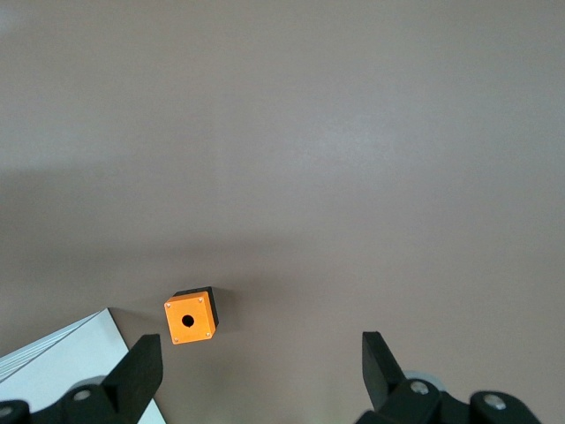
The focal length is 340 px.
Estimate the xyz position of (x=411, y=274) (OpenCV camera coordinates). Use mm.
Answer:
(242, 116, 649)

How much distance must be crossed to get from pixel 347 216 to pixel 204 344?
1.233 feet

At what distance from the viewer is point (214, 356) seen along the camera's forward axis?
0.675m

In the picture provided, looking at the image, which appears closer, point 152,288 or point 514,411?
point 514,411

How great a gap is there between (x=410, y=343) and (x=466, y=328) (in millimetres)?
112

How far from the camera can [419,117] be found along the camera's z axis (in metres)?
0.620

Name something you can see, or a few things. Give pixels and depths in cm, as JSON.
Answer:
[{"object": "orange cube", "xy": [190, 319], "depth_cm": 61.2}]

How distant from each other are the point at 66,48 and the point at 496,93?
79.0 centimetres

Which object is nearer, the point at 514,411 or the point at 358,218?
the point at 514,411

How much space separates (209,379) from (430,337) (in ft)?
1.454

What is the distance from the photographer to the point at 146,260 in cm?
65.8

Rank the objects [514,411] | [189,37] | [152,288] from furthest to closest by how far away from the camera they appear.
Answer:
[152,288], [189,37], [514,411]

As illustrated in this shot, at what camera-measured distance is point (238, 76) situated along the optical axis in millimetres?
621

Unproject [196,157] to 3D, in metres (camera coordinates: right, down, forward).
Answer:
(-0.164, -0.104, 0.638)

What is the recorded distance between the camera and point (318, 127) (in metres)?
0.627

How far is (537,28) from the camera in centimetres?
59.9

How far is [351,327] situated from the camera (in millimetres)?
662

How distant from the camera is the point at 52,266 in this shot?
2.179 feet
